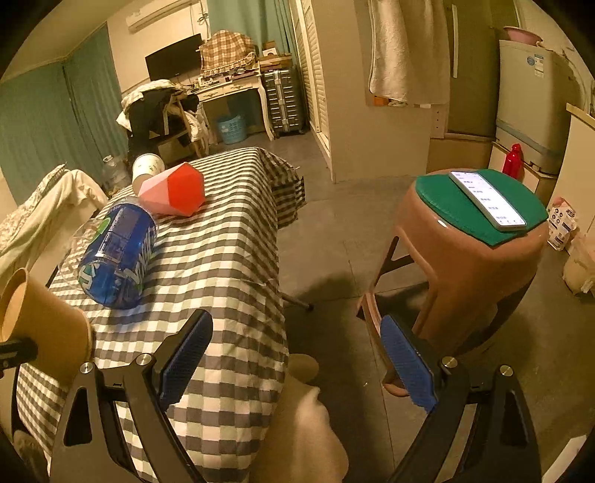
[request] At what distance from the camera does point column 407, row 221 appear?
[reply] 13.5 inches or so.
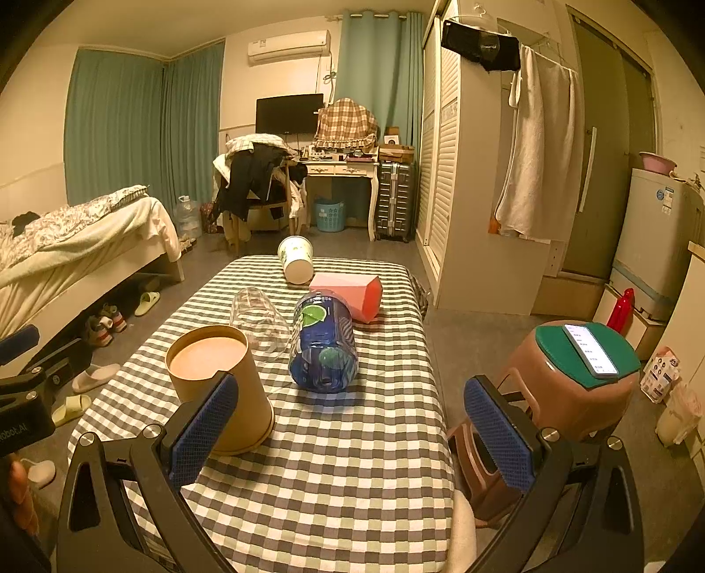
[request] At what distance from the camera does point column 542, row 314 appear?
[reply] 53.2 inches or so.
